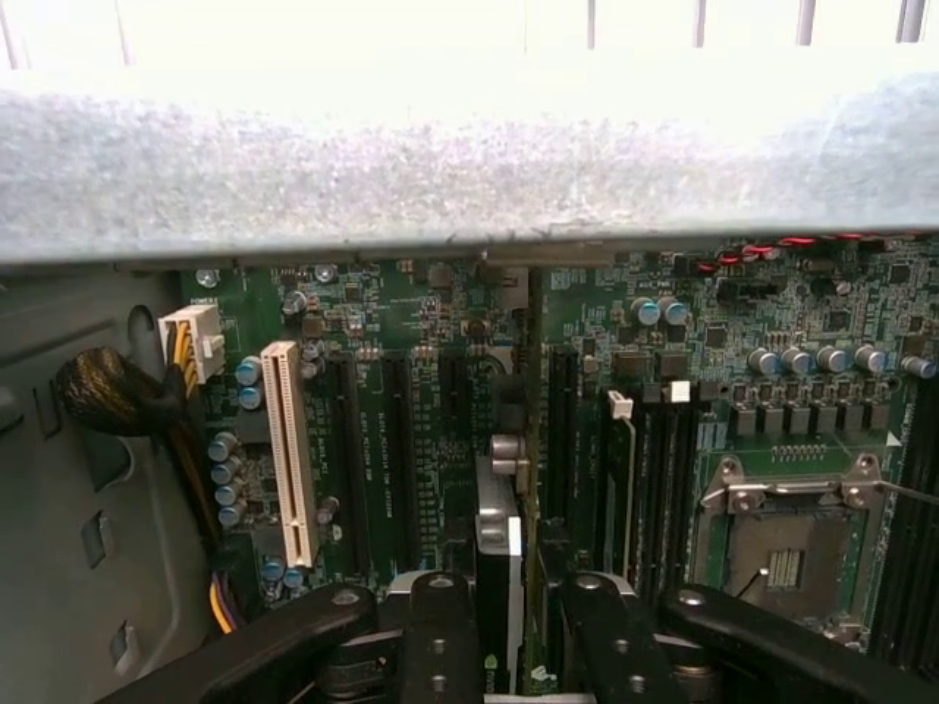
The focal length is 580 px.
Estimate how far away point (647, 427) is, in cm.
22.0
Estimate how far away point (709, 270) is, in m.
0.20
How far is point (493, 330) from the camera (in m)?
0.21
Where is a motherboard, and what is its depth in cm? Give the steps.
Pixel: (663, 418)
Endpoints: (216, 488), (907, 451)
Size in the image = sqrt((907 - 216)^2 + (488 - 451)^2) = 692 px
Real size: about 27.3 cm
Distance = focal length * real size / size in the image = 580 * 27.3 / 692 = 22.9 cm
